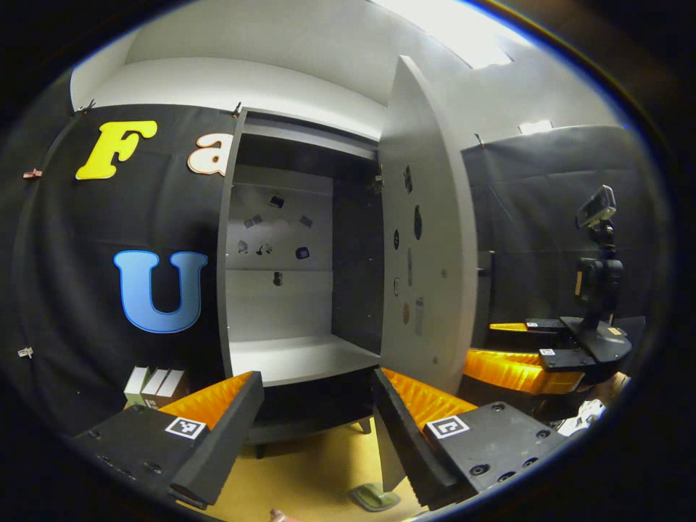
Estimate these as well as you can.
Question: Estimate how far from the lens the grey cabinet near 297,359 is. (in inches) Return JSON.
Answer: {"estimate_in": 19.8}

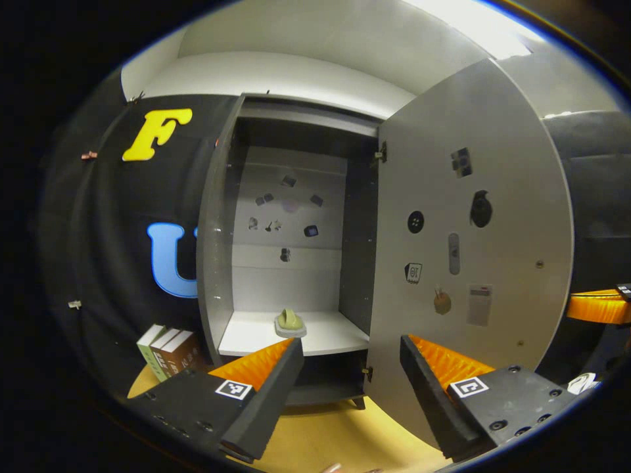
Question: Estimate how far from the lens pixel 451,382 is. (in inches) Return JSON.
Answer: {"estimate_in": 2.4}

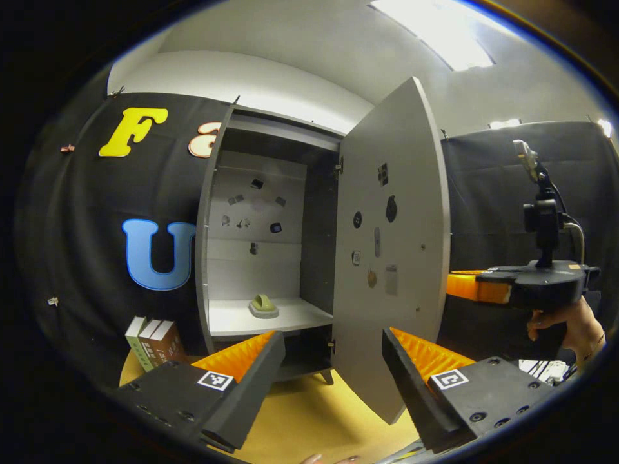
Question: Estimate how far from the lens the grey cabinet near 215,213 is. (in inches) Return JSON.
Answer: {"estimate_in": 27.1}

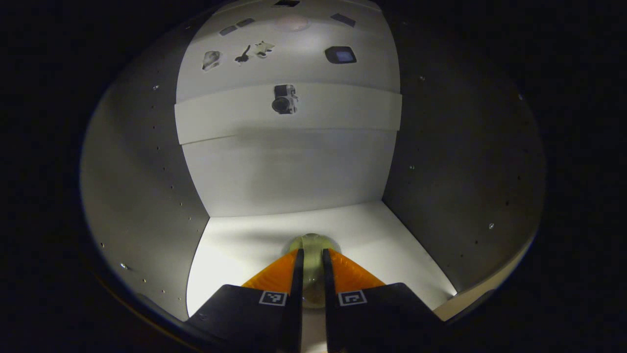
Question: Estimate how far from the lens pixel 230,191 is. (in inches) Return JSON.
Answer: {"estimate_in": 9.2}

